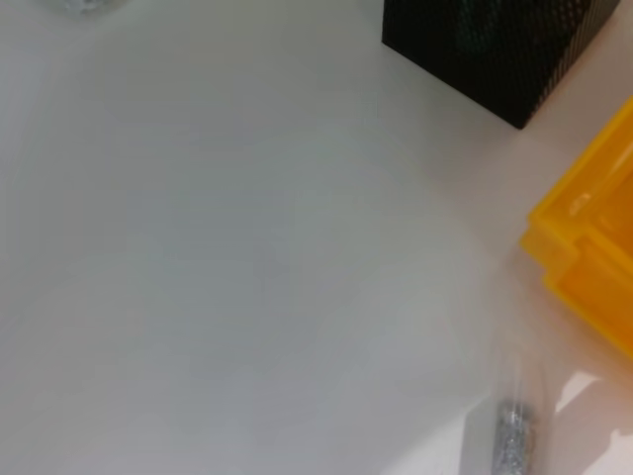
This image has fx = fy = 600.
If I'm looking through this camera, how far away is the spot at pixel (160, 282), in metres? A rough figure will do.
Looks like 0.23m.
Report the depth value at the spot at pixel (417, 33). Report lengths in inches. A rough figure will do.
9in or so.
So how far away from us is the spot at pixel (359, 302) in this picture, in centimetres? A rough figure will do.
The spot at pixel (359, 302) sits about 22cm away.
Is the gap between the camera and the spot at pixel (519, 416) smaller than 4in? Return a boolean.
false
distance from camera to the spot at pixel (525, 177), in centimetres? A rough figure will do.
It's 24cm away.
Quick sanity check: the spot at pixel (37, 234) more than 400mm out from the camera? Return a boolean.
false
